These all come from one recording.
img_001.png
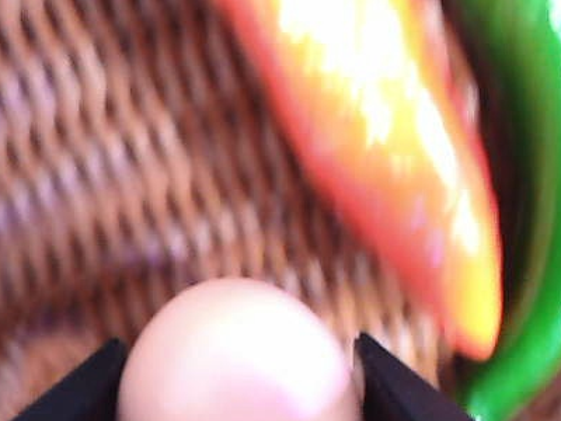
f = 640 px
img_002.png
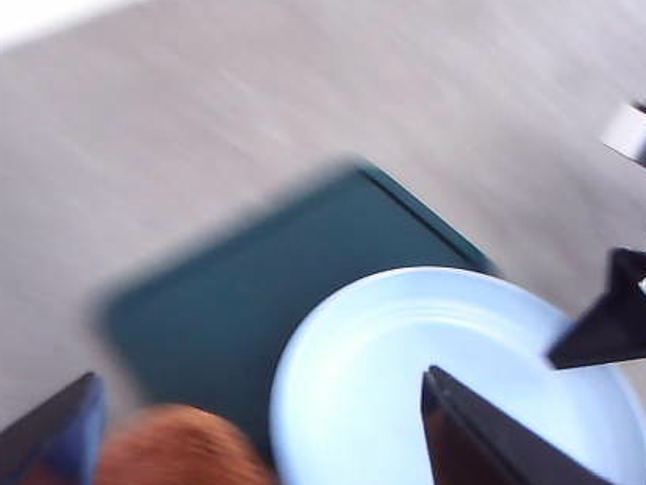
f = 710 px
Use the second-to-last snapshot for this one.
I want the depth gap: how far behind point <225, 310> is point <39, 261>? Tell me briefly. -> The depth of point <39, 261> exceeds that of point <225, 310> by 3.1 cm.
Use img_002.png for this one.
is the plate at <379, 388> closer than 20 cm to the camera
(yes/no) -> No
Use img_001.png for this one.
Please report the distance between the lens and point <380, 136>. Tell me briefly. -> Point <380, 136> appears at a camera distance of 11.2 cm.
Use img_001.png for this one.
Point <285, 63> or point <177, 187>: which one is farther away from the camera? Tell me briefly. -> Of point <285, 63> and point <177, 187>, the one farther from the camera is point <177, 187>.
